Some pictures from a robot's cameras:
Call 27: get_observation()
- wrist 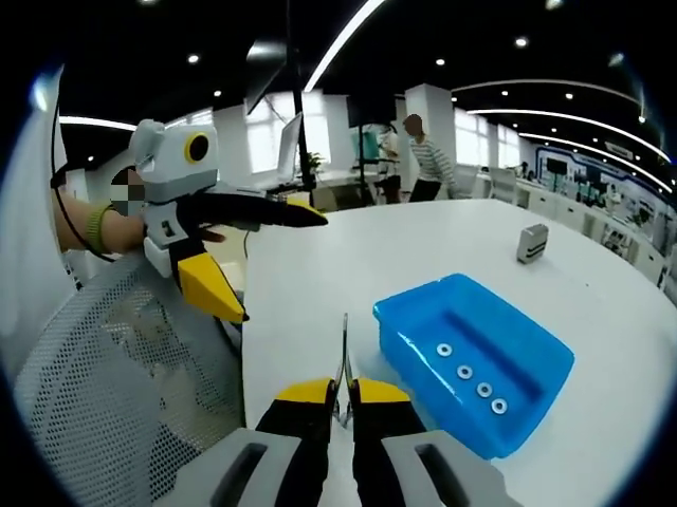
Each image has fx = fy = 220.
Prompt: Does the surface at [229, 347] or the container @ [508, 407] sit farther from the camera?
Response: the surface at [229, 347]

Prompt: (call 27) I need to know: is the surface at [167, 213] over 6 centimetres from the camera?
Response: yes

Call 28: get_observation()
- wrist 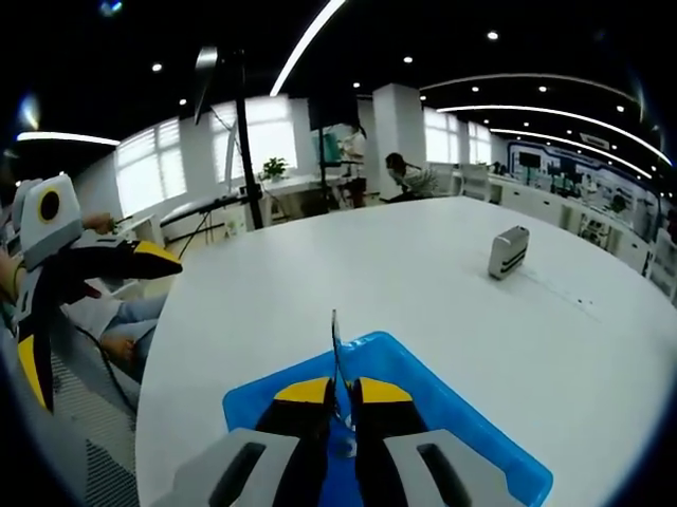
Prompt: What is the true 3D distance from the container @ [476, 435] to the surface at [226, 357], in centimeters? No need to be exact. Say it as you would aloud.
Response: twenty-three centimetres

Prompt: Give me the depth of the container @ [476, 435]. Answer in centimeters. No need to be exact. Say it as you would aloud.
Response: eight centimetres

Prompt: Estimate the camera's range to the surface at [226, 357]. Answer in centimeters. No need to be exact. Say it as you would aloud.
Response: twenty centimetres

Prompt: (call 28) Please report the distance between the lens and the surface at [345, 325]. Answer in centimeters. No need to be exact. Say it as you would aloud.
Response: twenty-four centimetres

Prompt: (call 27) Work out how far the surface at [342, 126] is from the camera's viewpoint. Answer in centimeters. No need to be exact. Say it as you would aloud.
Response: three hundred sixty centimetres

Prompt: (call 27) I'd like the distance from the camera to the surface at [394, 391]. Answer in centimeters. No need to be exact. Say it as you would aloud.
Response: nine centimetres

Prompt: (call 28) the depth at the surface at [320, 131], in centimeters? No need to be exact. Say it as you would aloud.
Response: one hundred forty-nine centimetres

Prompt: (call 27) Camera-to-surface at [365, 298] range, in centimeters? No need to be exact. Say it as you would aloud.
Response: twenty-nine centimetres

